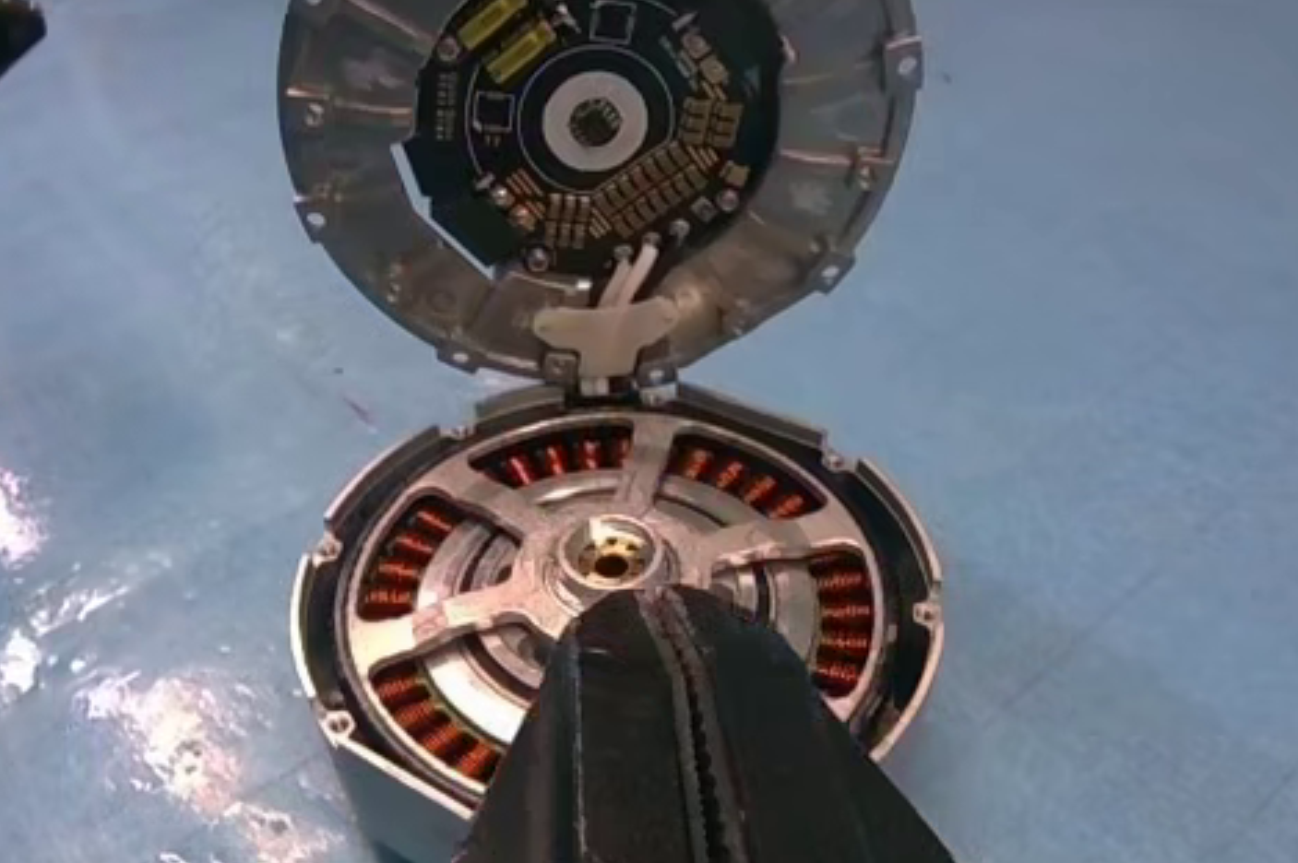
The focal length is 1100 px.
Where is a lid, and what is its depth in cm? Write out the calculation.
Pixel: (604, 78)
Endpoints: (280, 114), (909, 114)
Apparent size = 909 - 280 = 629 px
Actual size ~ 9.4 cm
Distance = focal length * actual size / apparent size = 1100 * 9.4 / 629 = 16.4 cm
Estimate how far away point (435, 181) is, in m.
0.177
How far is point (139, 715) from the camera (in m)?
0.195
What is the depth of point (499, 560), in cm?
17.7
